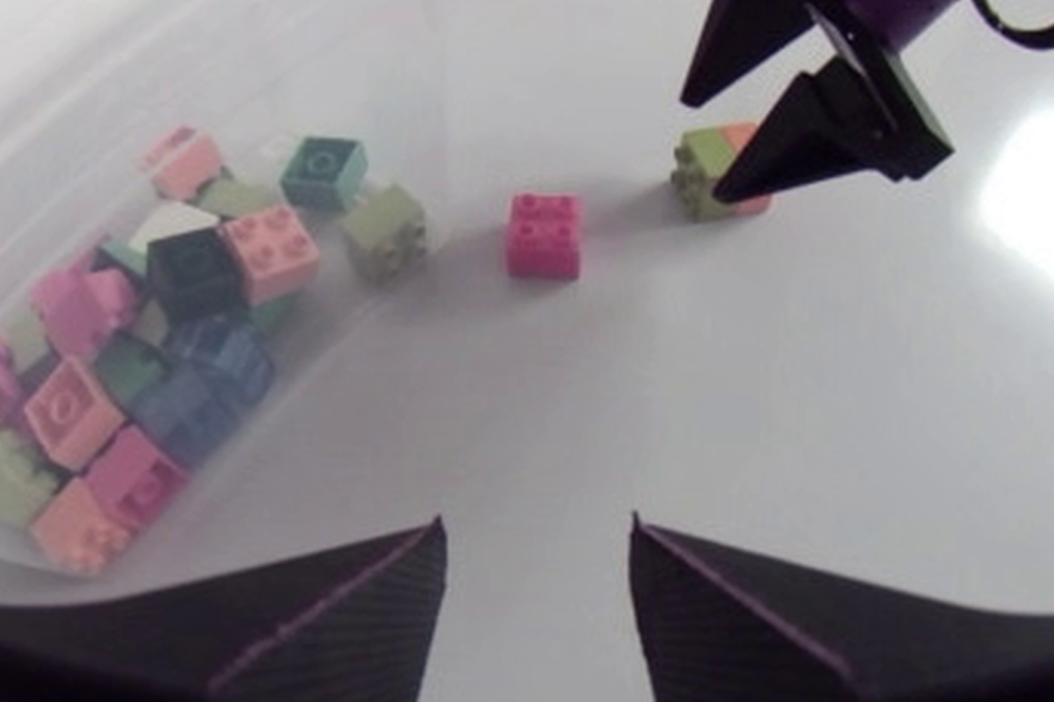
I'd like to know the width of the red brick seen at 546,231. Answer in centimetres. Approximately 3.2 centimetres.
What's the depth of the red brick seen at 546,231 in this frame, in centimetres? The depth is 29.2 centimetres.
